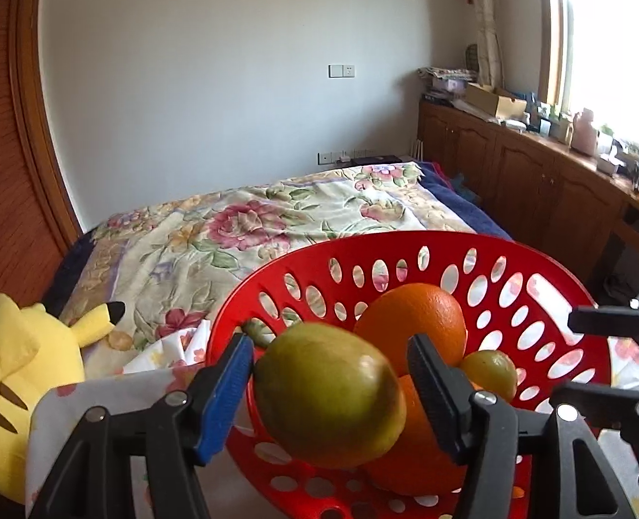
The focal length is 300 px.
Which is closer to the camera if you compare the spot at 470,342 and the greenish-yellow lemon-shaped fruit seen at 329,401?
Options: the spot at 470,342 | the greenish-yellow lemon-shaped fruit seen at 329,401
the greenish-yellow lemon-shaped fruit seen at 329,401
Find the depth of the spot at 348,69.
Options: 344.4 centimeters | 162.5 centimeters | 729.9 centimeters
162.5 centimeters
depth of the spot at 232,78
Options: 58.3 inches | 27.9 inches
58.3 inches
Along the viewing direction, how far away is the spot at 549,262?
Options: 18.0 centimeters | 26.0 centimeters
18.0 centimeters
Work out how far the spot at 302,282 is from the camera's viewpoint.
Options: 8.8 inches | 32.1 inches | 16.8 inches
8.8 inches
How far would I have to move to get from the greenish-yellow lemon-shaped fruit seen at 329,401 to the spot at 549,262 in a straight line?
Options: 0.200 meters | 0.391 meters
0.200 meters
